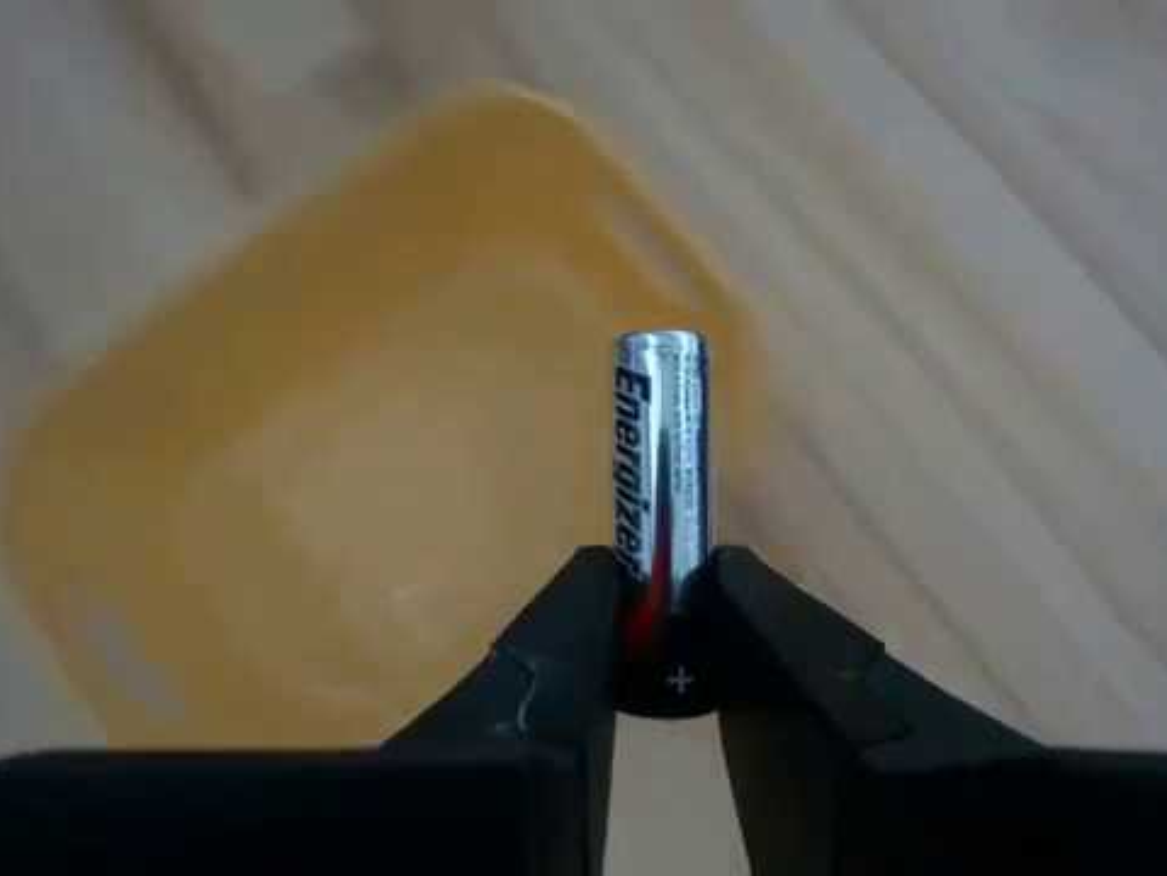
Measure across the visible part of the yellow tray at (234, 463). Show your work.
True size: about 15.7 cm
Edge pixels: (61, 655), (686, 237)
Apparent size = sqrt((686 - 61)^2 + (655 - 237)^2) = 752 px
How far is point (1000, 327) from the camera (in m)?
0.22
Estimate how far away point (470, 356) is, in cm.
22.2
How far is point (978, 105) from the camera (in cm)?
23.3
